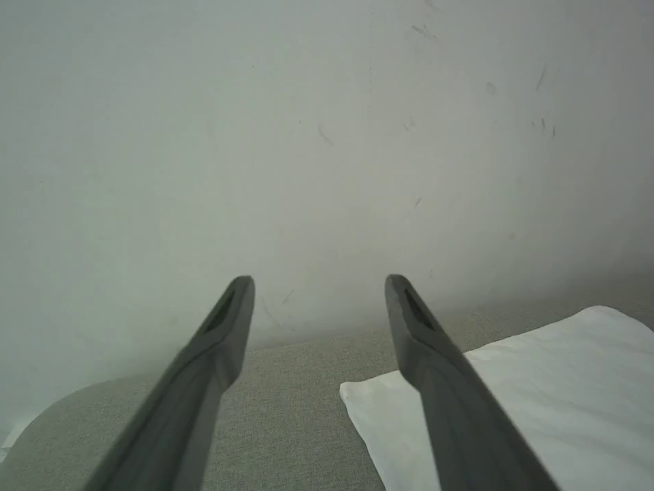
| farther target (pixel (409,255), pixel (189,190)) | Pixel (409,255). |
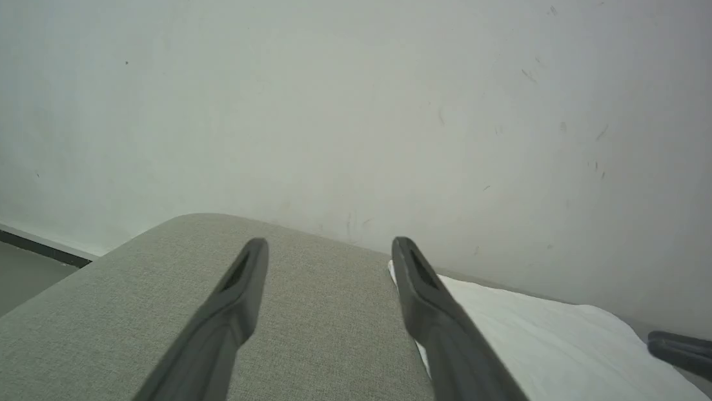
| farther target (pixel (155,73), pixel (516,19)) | Pixel (155,73). |
